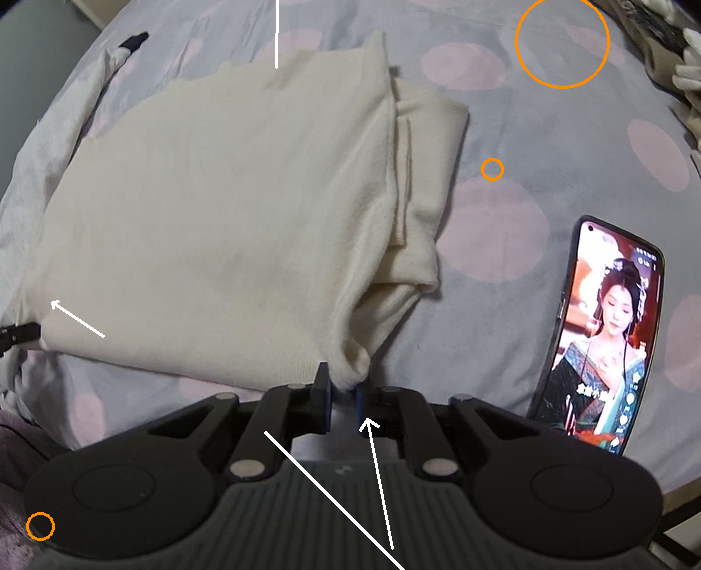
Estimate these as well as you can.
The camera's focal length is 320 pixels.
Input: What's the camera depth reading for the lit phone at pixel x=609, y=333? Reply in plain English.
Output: The lit phone at pixel x=609, y=333 lies at roughly 14.2 centimeters from the camera.
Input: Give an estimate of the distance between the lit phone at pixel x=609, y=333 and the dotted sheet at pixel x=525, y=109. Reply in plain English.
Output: A string stretched from the lit phone at pixel x=609, y=333 to the dotted sheet at pixel x=525, y=109 would measure 16.9 centimeters.
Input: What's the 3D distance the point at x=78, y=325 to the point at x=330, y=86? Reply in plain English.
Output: From the point at x=78, y=325 to the point at x=330, y=86 it is 30.4 centimeters.
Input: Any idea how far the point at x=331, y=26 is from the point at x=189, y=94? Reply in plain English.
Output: The point at x=189, y=94 lies at a distance from the point at x=331, y=26 of about 16.7 centimeters.
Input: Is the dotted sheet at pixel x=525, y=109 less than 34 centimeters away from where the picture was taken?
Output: yes
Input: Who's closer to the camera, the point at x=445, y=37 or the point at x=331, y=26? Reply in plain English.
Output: The point at x=445, y=37 and the point at x=331, y=26 differ in depth, and the closer of them is the point at x=445, y=37.
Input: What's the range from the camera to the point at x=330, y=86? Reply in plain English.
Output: From where the picture was taken, the point at x=330, y=86 is about 22.1 centimeters away.
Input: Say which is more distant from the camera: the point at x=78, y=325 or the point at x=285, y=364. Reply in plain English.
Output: Of the two, the point at x=78, y=325 and the point at x=285, y=364, the farther is the point at x=78, y=325.
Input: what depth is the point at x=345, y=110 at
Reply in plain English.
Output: The z-distance from the camera to the point at x=345, y=110 is 20.8 centimeters.
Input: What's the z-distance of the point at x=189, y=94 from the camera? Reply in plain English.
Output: The distance from the camera to the point at x=189, y=94 is 26.4 centimeters.
